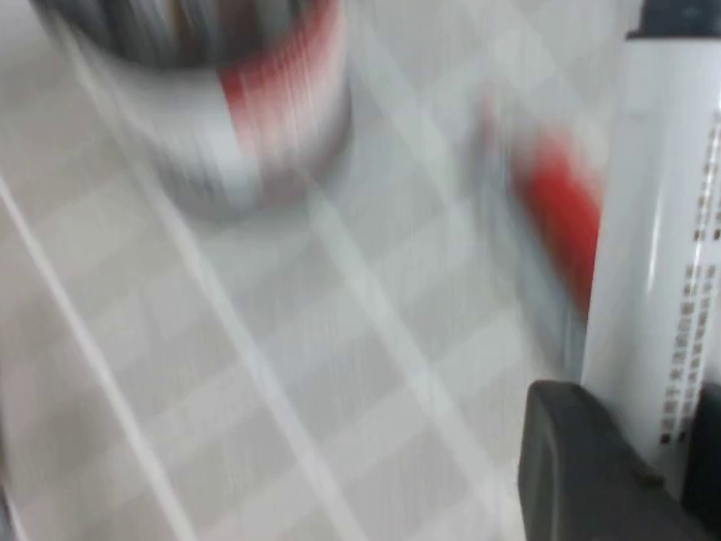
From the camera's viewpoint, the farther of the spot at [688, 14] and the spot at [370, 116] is the spot at [370, 116].
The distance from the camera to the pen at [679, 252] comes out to 10.0 cm.
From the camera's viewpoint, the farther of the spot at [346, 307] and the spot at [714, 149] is the spot at [346, 307].
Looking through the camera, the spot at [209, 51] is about 21.2 cm away.
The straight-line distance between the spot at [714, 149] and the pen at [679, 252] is 1.4 cm.
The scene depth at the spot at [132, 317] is 28.6 cm.
